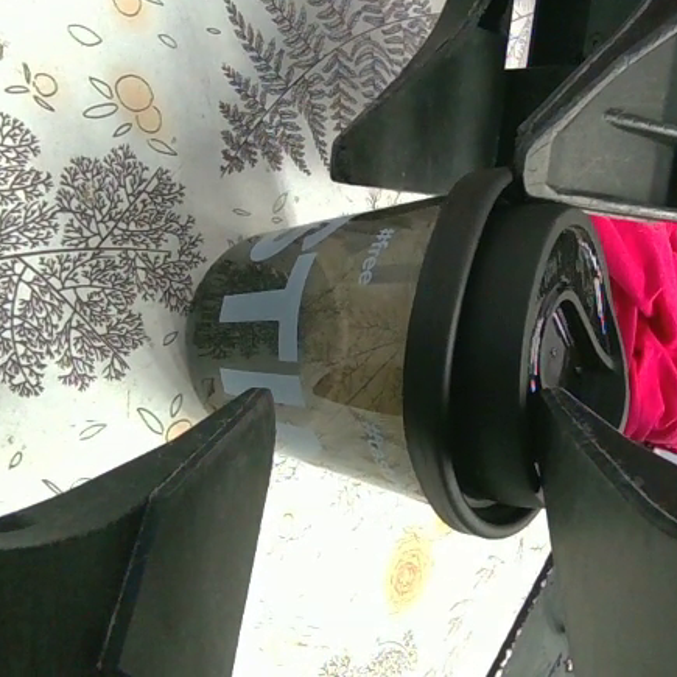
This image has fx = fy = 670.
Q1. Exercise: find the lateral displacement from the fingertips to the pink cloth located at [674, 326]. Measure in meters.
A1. Right 0.206 meters

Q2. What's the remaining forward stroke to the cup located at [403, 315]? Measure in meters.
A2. Approximately 0.007 meters

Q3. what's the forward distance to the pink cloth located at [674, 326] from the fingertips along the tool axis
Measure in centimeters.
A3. Approximately 24.5 centimeters

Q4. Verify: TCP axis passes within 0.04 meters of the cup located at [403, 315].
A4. Yes

